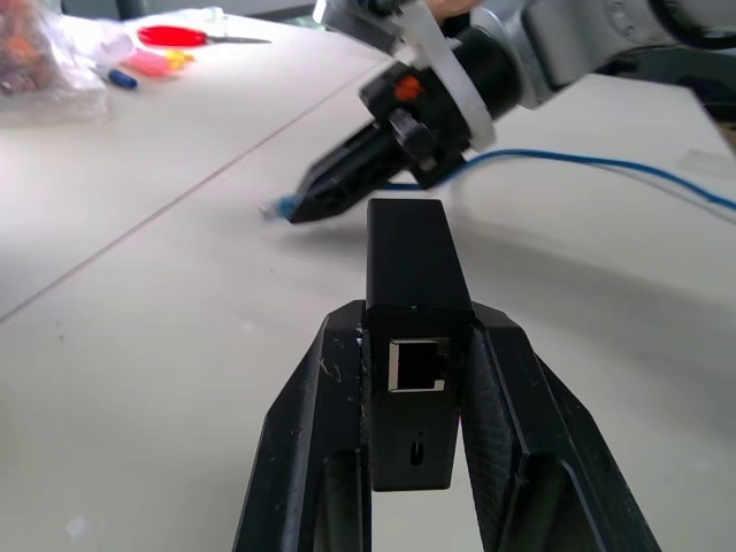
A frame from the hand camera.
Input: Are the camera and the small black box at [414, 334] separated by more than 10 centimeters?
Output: no
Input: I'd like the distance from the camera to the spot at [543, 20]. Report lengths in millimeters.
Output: 205 millimeters
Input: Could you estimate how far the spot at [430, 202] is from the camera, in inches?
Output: 4.7 inches
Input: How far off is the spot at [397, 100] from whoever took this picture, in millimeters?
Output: 217 millimeters
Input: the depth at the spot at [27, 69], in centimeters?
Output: 38.0 centimeters
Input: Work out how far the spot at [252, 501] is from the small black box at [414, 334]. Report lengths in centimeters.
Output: 3.8 centimeters
